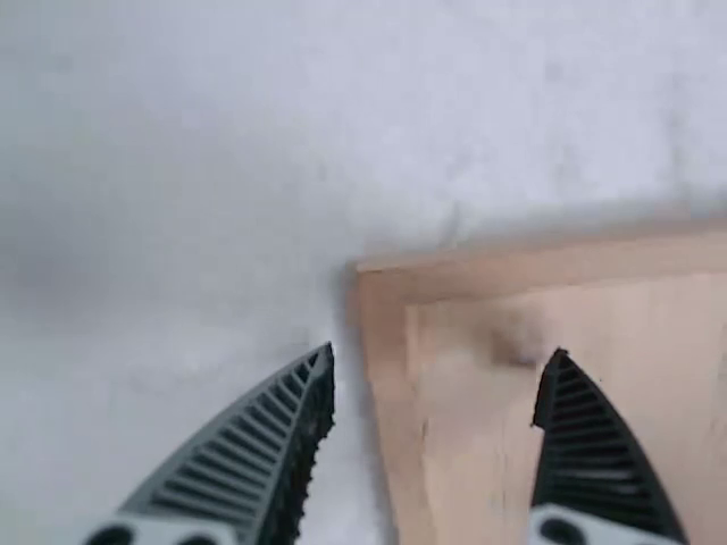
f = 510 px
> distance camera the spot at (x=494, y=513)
About 15 cm.
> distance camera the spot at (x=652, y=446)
About 14 cm.
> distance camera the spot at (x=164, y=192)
About 11 cm.
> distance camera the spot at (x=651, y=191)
About 11 cm.
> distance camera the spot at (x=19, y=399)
About 13 cm.
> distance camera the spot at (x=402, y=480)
About 14 cm.
